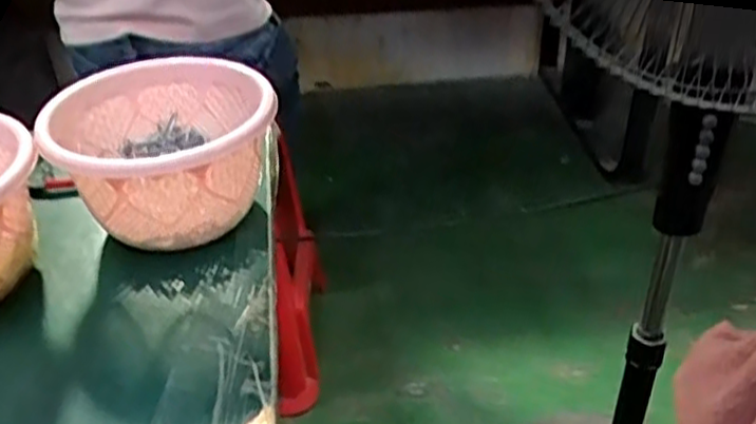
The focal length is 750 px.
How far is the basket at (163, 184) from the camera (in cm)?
50.1
